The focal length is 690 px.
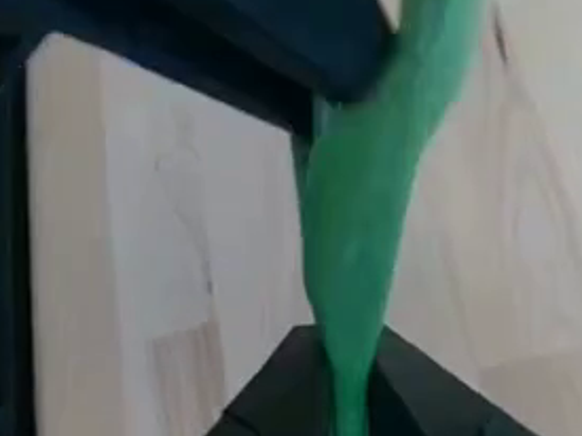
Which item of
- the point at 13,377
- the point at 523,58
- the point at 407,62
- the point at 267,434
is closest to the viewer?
the point at 267,434

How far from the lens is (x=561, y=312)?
0.764 ft

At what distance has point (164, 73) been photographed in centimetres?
10.5

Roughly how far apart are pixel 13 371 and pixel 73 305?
0.04m

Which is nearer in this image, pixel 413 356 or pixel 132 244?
pixel 413 356

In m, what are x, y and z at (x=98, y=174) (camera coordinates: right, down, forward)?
(-0.092, -0.021, 0.328)

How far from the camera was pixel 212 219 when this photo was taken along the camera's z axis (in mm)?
296

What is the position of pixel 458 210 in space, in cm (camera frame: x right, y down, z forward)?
(6.1, -0.3, 25.8)

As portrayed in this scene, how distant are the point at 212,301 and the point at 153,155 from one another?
8.0 cm

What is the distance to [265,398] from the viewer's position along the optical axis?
0.08m

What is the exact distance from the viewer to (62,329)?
0.31m

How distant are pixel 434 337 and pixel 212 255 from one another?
99mm

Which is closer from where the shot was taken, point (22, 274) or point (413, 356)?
point (413, 356)

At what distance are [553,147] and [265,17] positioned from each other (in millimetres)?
198

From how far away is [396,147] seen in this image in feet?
0.30

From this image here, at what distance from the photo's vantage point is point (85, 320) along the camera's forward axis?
0.30m

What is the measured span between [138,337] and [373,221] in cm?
21.6

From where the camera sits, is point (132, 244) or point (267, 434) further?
point (132, 244)

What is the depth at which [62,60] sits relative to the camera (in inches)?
14.38

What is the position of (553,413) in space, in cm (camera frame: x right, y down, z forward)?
(8.4, 6.3, 22.3)

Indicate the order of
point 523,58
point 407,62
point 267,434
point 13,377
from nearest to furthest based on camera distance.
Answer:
1. point 267,434
2. point 407,62
3. point 523,58
4. point 13,377

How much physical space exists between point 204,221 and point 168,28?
0.655 feet

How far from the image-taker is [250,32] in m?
0.08
